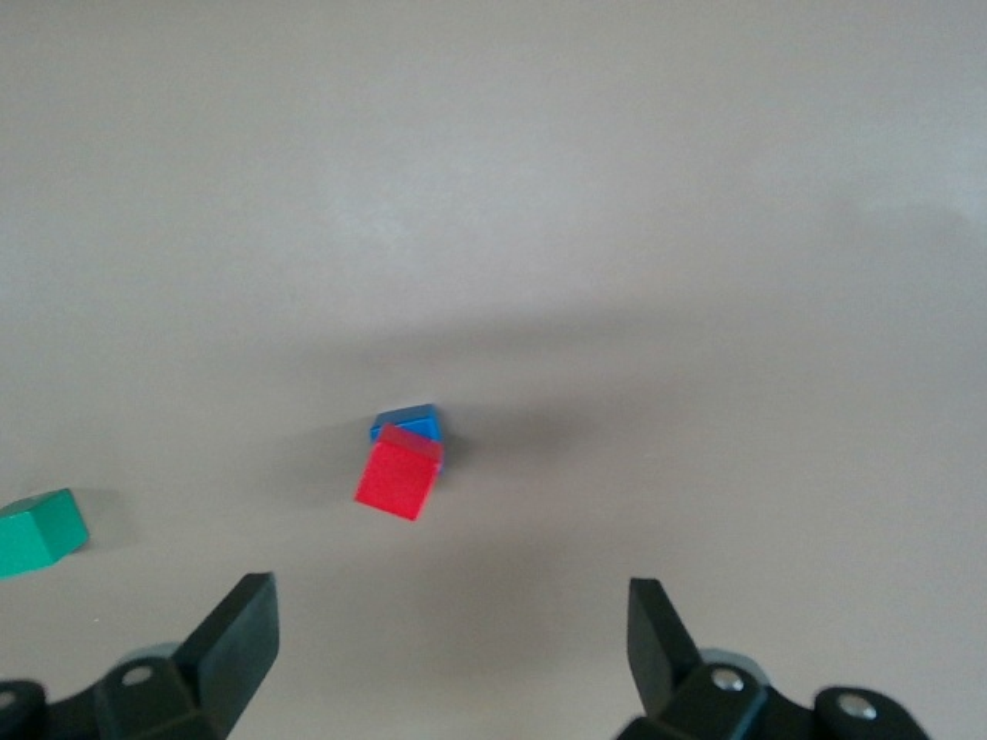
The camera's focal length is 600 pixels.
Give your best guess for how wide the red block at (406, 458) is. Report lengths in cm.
4.8 cm
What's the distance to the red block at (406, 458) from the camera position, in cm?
42.6 cm
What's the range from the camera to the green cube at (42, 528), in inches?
18.7 in
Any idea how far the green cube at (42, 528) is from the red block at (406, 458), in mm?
311 mm
